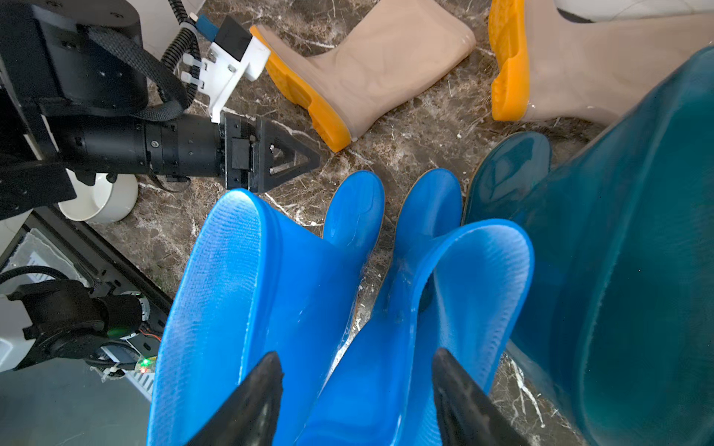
- Please say if the beige rain boot @ [581, 70] is on the left or right of the tool.
= right
- Camera frame question: should the TCP go up or down to point at the beige rain boot @ [581, 70]?
= up
- Looking down the gripper's axis, how far ahead of the tips is the beige rain boot @ [581, 70] in millimetres? Just the number.
= 320
